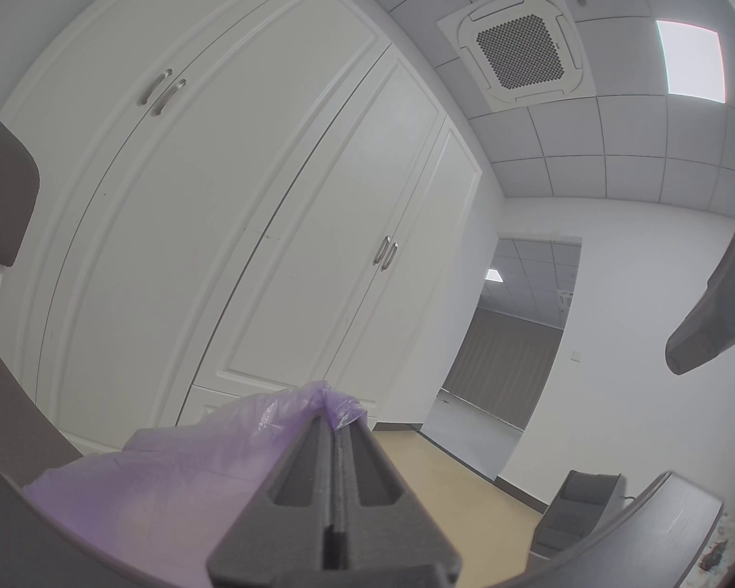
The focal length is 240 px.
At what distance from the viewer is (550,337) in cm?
560.4

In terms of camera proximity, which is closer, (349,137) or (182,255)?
(182,255)

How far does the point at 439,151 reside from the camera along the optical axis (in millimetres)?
936

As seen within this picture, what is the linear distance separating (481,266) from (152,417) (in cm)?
284.5

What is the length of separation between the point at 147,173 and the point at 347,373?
84.1 cm

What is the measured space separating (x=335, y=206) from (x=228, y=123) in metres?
0.37

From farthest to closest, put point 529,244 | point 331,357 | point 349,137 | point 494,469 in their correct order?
point 529,244, point 494,469, point 331,357, point 349,137

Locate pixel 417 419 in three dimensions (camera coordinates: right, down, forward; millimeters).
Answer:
(548, 1320, 2428)

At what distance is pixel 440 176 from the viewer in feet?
3.17

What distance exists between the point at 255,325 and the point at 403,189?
2.225 feet

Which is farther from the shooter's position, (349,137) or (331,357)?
(331,357)

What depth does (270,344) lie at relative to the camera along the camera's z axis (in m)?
0.65

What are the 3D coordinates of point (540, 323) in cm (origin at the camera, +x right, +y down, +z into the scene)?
(467.9, 81.3, 592.0)

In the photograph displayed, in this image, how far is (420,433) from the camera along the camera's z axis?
8.057 ft

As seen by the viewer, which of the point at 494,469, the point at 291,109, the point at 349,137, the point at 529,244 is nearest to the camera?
the point at 291,109

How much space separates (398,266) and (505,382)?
629.7 cm

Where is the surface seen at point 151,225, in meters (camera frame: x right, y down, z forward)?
(-0.465, -0.151, 0.394)

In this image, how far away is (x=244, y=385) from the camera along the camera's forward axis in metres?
0.61

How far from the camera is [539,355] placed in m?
5.66

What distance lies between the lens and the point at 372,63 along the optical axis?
2.122ft

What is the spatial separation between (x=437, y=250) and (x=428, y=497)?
4.827ft

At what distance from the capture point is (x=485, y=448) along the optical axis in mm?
2722

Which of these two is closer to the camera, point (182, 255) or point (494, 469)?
point (182, 255)
